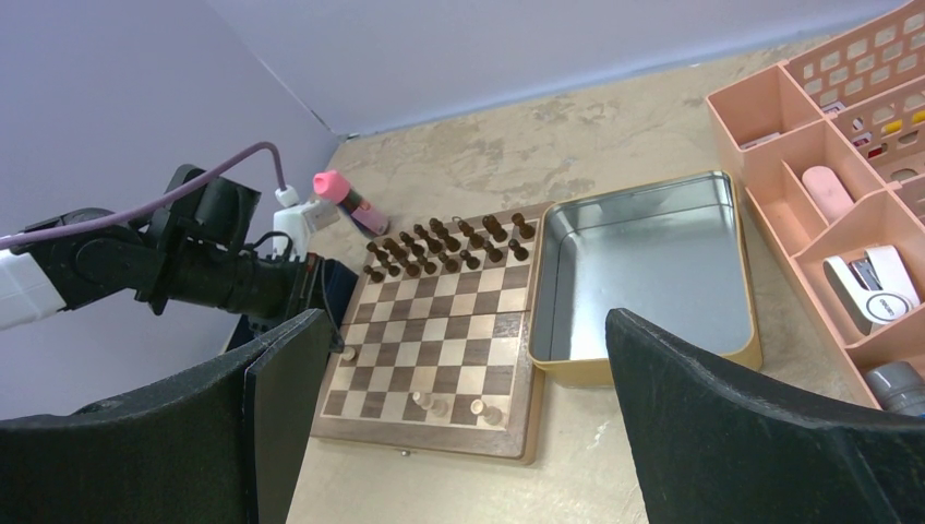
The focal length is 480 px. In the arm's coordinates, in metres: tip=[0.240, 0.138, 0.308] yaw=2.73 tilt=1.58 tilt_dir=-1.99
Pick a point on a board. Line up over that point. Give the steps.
Board: at (434, 330)
Spot straight below the gripper: (677, 508)
Error right in the image ≈ -0.206 m
Error up in the image ≈ 0.204 m
Image right, in the arm's axes = (cos(yaw), sin(yaw)) = (cos(2.73), sin(2.73)) = (-0.916, 0.400)
Image up, in the arm's axes = (-sin(yaw), cos(yaw)) = (-0.400, -0.916)
Move = error right × image right + error up × image up = -0.206 × (-0.916, 0.400) + 0.204 × (-0.400, -0.916) = (0.107, -0.269) m
New position = tip + move = (0.240, 0.138) + (0.107, -0.269) = (0.347, -0.131) m
Length of the move = √(0.107² + (-0.269)²) = 0.289 m
Lined up before the move (within 0.02 m)? 0.289 ≥ 0.02, so no
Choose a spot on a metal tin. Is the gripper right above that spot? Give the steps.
Metal tin: at (640, 248)
Spot straight below the gripper: (677, 508)
Error right in the image ≈ 0.029 m, after correcting for the viewing angle (in raw pixels, the point is left of the landing spot)
Error up in the image ≈ 0.239 m
Image right, in the arm's axes = (cos(yaw), sin(yaw)) = (cos(2.73), sin(2.73)) = (-0.916, 0.400)
Image up, in the arm's axes = (-sin(yaw), cos(yaw)) = (-0.400, -0.916)
Move = error right × image right + error up × image up = 0.029 × (-0.916, 0.400) + 0.239 × (-0.400, -0.916) = (-0.122, -0.207) m
New position = tip + move = (0.240, 0.138) + (-0.122, -0.207) = (0.118, -0.069) m
Length of the move = √((-0.122)² + (-0.207)²) = 0.240 m
Lined up (within 0.02 m)? 0.240 ≥ 0.02, so no
